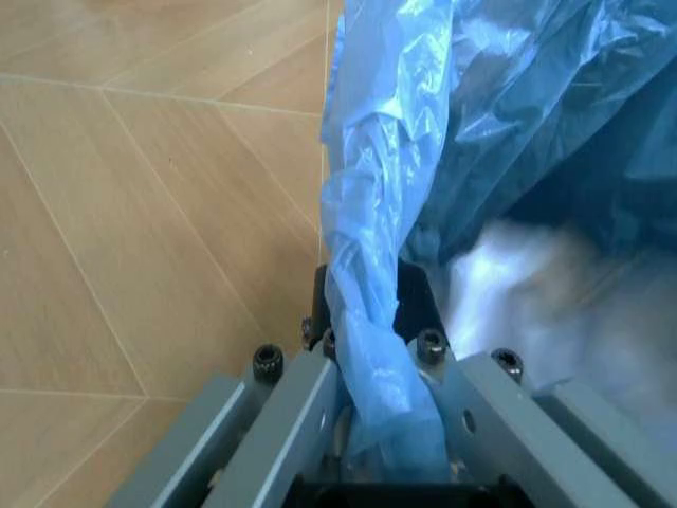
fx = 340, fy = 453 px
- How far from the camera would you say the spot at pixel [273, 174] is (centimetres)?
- About 57.2 centimetres.
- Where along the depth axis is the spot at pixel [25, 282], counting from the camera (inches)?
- Somewhere near 17.9 inches.
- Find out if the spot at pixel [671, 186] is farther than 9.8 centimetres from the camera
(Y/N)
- Y
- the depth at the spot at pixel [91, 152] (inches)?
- It's about 21.6 inches away.
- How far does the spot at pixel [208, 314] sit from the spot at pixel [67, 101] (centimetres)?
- Around 40.5 centimetres.
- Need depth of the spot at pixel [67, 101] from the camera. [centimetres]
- Roughly 58.5 centimetres from the viewpoint.
